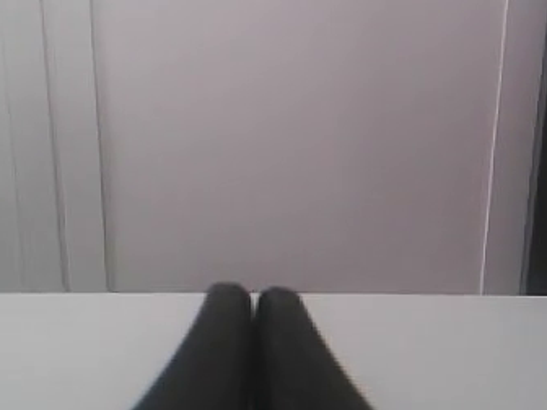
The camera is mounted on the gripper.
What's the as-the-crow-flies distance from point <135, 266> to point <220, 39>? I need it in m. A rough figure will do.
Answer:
~0.34 m
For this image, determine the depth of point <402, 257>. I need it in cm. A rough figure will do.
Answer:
~111 cm
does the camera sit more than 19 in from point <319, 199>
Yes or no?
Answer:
yes
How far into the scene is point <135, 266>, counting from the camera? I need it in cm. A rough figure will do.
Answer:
~113 cm
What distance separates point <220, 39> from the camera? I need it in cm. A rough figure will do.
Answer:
~100 cm
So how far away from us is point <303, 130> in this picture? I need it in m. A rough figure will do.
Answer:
~1.04 m
